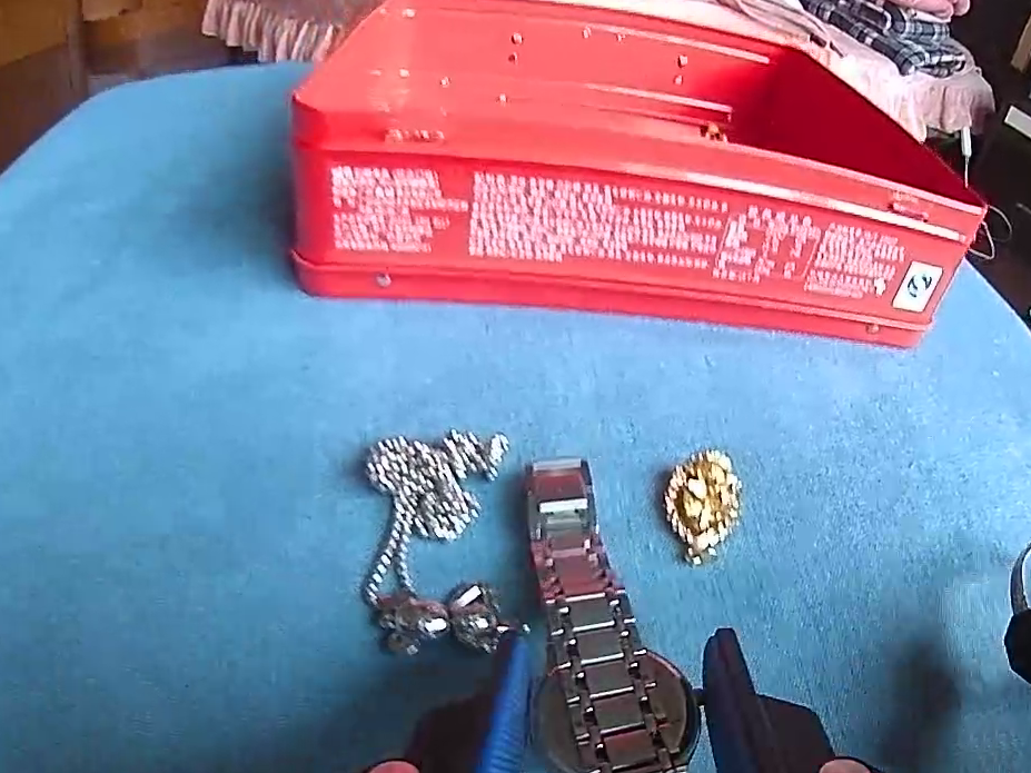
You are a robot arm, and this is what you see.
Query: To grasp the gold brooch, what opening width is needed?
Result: 2.3 cm
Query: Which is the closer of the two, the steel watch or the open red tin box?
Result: the steel watch
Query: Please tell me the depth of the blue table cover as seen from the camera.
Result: 14.6 cm
